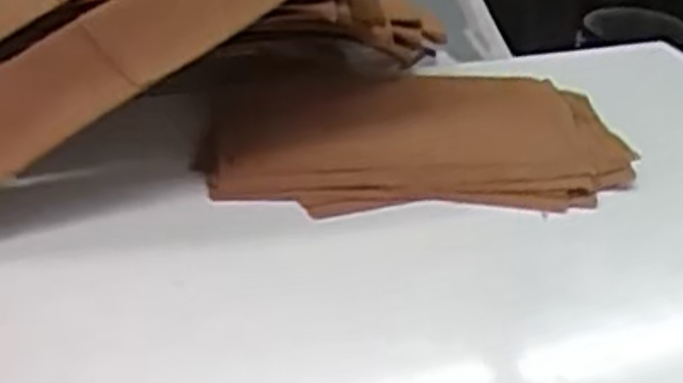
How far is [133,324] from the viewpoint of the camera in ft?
1.619

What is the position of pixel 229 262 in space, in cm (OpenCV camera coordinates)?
(-5.5, 3.6, 48.0)

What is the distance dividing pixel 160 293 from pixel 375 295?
0.355 feet

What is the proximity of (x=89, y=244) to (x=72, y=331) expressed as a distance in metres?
0.052

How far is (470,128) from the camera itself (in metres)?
0.565

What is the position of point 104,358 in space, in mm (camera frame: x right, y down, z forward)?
(-122, 87, 502)

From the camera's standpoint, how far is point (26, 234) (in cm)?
47.0

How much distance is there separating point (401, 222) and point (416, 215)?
0.037ft

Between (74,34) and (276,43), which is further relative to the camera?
(276,43)

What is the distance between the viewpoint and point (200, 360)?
0.508 metres

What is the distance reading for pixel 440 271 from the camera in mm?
491

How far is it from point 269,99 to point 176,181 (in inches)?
4.69

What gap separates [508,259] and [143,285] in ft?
0.606

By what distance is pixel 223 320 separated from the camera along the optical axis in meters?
0.499

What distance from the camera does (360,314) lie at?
0.503m

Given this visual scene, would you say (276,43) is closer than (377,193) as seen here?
No

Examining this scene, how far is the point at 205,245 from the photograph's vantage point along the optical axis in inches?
18.71

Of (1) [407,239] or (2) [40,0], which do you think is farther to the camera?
(2) [40,0]

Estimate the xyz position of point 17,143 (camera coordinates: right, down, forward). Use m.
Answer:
(-0.159, -0.023, 0.491)

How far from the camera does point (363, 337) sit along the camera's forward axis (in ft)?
1.670

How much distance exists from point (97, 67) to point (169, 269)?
10.6 centimetres
